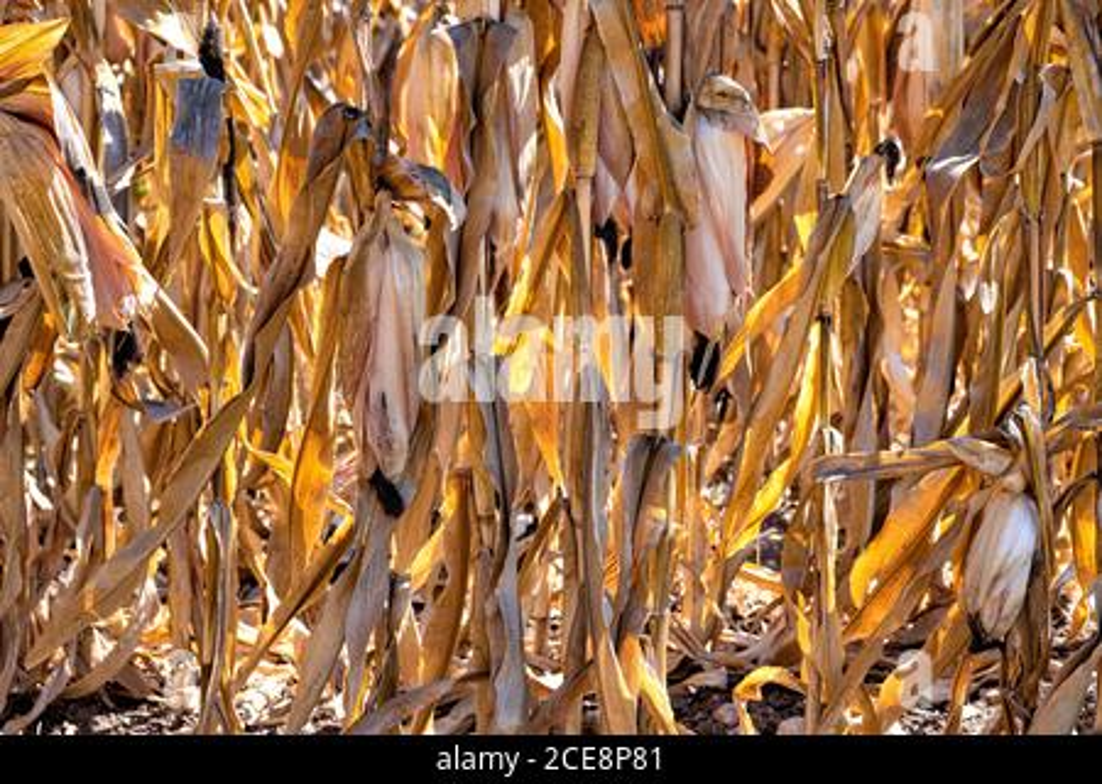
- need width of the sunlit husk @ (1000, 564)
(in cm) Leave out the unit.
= 6
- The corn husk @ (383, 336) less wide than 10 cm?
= Yes
